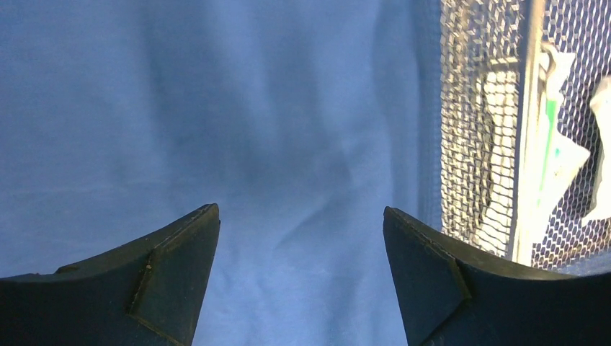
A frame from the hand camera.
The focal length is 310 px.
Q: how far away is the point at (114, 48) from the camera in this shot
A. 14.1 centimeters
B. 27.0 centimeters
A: A
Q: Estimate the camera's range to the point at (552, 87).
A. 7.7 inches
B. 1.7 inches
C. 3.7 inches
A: A
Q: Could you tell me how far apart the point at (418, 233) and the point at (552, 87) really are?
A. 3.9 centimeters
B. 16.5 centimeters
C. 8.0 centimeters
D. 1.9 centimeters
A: B
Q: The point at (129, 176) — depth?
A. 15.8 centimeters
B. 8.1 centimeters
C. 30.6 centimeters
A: A
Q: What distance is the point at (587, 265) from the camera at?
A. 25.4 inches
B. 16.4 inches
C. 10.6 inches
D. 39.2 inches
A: C
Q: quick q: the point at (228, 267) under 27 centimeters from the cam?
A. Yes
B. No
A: A
